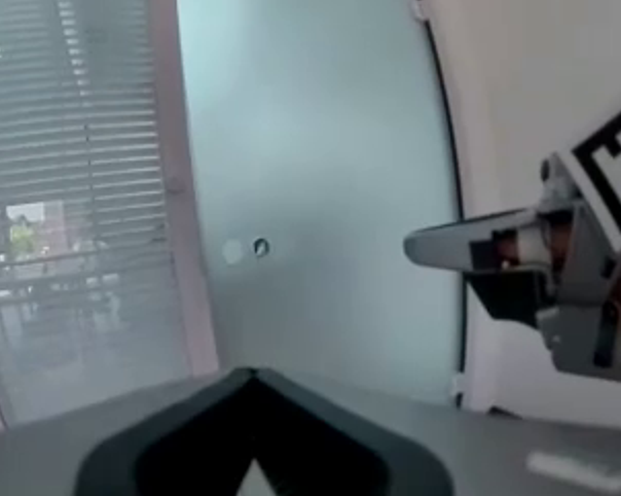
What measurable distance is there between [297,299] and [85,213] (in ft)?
1.486

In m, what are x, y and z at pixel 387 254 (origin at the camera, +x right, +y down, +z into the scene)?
(0.199, 0.017, 0.815)

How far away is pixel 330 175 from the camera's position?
700 millimetres

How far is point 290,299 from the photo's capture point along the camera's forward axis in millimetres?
662

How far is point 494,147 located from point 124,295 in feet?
4.072

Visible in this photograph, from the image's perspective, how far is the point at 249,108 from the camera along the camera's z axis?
1.902 ft

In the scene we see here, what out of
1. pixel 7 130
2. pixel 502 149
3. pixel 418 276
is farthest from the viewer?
pixel 502 149

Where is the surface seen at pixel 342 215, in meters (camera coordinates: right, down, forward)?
(0.075, -0.076, 0.725)

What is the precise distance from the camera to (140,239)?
466 mm

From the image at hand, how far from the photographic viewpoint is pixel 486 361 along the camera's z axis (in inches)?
44.49

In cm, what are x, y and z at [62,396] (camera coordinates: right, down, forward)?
(-40.9, 27.2, 40.1)

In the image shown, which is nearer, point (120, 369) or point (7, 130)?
point (7, 130)

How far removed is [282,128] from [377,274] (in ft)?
1.400

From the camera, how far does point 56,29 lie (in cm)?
33.5

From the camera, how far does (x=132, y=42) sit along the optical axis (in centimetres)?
41.6

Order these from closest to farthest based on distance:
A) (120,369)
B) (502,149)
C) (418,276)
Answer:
(120,369), (418,276), (502,149)

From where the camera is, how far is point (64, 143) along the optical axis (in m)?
0.377

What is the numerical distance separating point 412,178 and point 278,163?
0.418m

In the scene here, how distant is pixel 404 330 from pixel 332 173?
48.2cm

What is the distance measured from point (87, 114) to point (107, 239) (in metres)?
0.219

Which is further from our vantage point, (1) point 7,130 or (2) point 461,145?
(2) point 461,145

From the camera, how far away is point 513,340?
1.120 m

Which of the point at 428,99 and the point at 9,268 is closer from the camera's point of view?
the point at 9,268
